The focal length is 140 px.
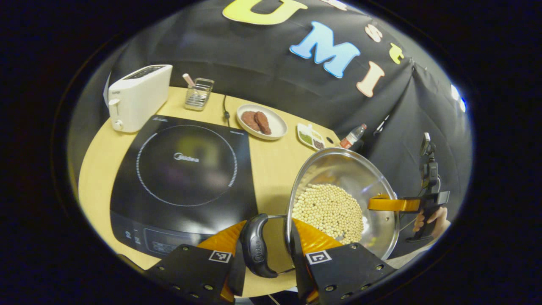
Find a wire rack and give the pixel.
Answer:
[198,93]

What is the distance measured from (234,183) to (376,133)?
1097mm

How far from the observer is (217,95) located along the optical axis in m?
0.538

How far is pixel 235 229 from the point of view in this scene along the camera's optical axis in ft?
0.361

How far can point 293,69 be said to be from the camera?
54.2 cm

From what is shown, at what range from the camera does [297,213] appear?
18.6cm

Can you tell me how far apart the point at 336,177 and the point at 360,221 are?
135mm

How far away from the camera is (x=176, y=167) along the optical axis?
207 millimetres

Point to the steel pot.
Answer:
(343, 199)

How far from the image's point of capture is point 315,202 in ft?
0.698

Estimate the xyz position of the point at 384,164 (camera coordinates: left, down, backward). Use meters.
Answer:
(-0.872, 0.076, -0.767)

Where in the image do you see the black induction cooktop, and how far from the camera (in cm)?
(182,177), 20.2 cm

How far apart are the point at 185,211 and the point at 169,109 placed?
408 millimetres

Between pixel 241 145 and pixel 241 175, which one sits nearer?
pixel 241 175

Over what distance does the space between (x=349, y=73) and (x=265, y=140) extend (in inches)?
27.61

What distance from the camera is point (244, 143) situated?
334 millimetres

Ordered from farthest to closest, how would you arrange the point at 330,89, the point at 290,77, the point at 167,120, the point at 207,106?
the point at 330,89, the point at 290,77, the point at 207,106, the point at 167,120

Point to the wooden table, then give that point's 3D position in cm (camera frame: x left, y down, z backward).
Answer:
[271, 169], at (-0.2, 4.6, -38.1)

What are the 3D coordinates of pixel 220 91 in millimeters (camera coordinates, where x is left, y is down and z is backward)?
(246, -356, -562)

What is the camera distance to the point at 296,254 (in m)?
0.070

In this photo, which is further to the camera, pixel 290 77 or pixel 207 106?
pixel 290 77

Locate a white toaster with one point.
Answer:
(137, 102)
